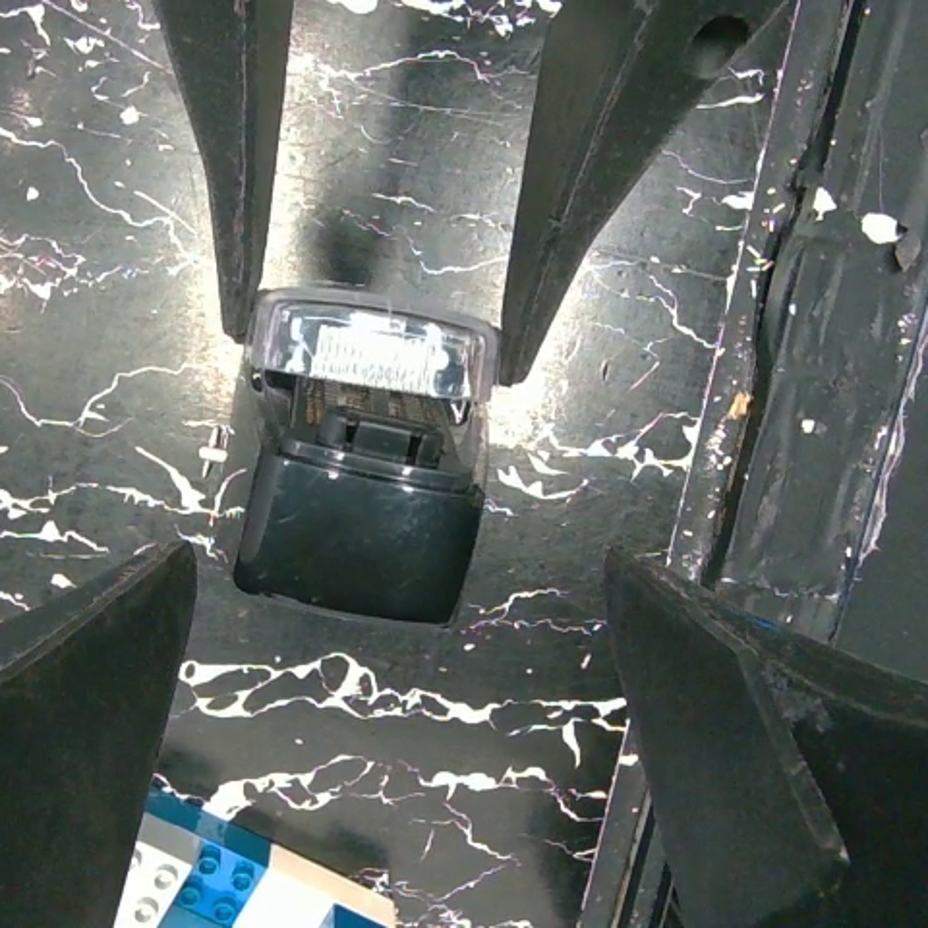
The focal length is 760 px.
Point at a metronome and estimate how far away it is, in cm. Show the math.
Position in the image: (364, 484)
Edges: (346, 611), (378, 296)
Apparent size = sqrt((378 - 346)^2 + (611 - 296)^2) = 317 px
Physical size: about 5.0 cm
Depth = focal length * physical size / apparent size = 760 * 5.0 / 317 = 12.0 cm
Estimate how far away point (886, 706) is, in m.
0.071
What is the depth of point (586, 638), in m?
0.341
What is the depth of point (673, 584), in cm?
11.8
